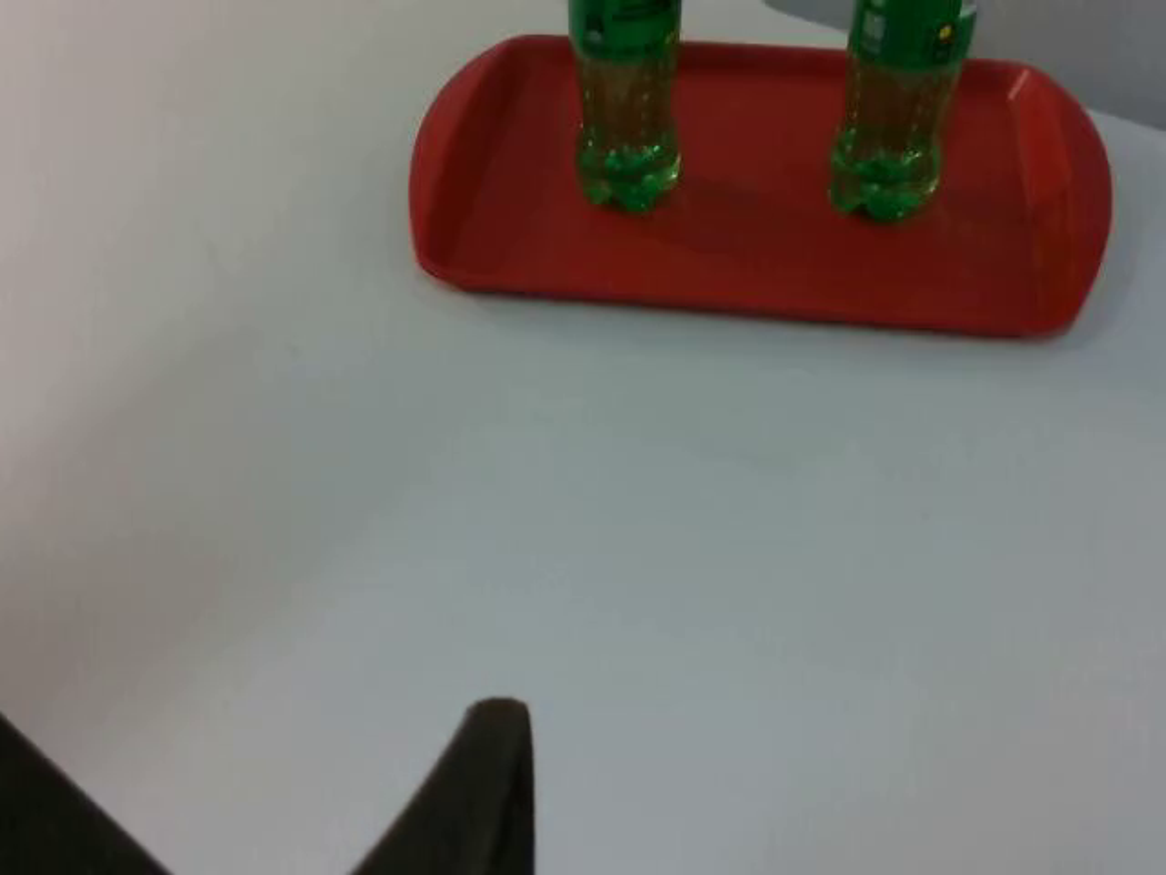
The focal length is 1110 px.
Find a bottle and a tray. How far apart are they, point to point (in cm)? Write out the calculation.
Bottle: pixel (908, 44), depth ~ 55.3 cm
Tray: pixel (997, 259), depth ~ 60.2 cm
Difference in the image plane ~ 11.5 cm
Depth difference = 60.2 - 55.3 = 4.9 cm
Total distance = sqrt(difference in the image plane**2 + depth difference**2) = sqrt(11.5**2 + 4.9**2) = 12.5 cm
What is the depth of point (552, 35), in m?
0.75
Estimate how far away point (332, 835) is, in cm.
41.0
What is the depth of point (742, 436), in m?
0.53
